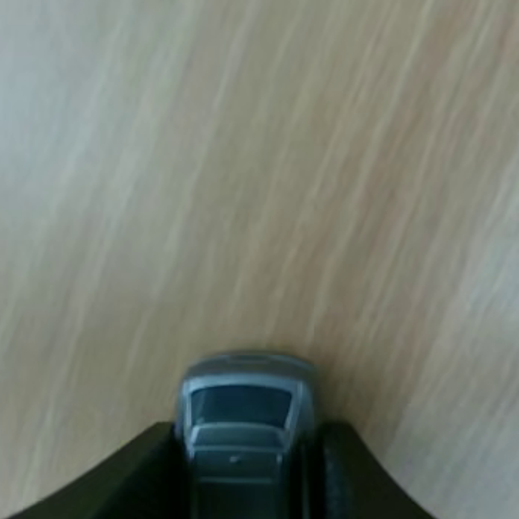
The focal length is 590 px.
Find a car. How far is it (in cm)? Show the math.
Location: (248, 407)
Edges: (186, 499), (310, 498)
Span in pixels = √((310 − 186)² + (499 − 498)²) = 124 px
Actual span ≈ 2.2 cm
Distance from the camera = focal length × actual span / span in pixels = 590 × 2.2 / 124 = 10.5 cm
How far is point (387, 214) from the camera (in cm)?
11.8
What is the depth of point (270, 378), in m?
0.106
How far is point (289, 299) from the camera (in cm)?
12.3
